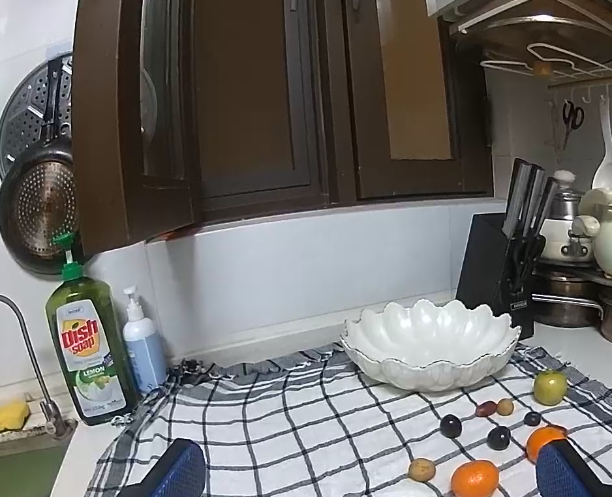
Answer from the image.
### I want to know how far the surface at (440, 220) is from the camera.
1: 48.0 cm
2: 17.5 cm
3: 79.6 cm
4: 29.0 cm
3

### How far off is the surface at (80, 412) from whoever took this picture?
1: 80.5 cm
2: 53.4 cm
3: 121.2 cm
2

### What is the direct line distance between the surface at (80, 412) and the surface at (254, 261)?
1: 19.3 cm
2: 9.4 cm
3: 39.6 cm
3

### camera to the surface at (174, 335) distance pls
1: 68.1 cm
2: 35.0 cm
1

### Estimate the distance between the camera and the surface at (132, 133).
1: 20.5 cm
2: 10.3 cm
3: 5.2 cm
4: 40.9 cm
4

